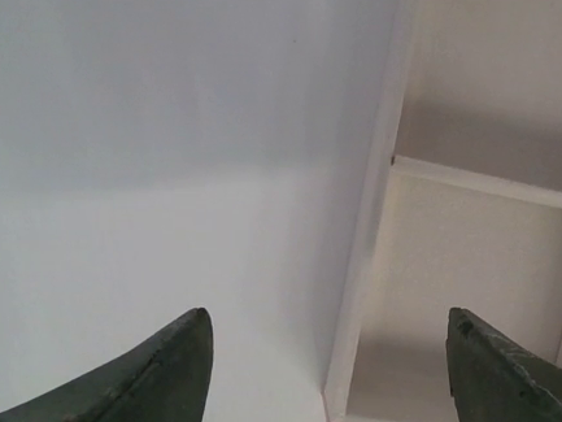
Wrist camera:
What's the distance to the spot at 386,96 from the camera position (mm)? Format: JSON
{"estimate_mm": 188}
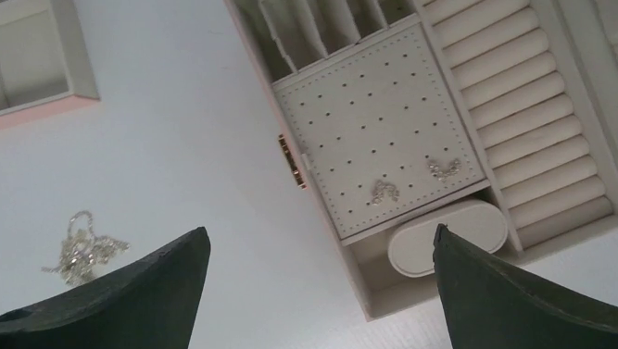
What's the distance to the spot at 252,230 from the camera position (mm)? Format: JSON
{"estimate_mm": 341}
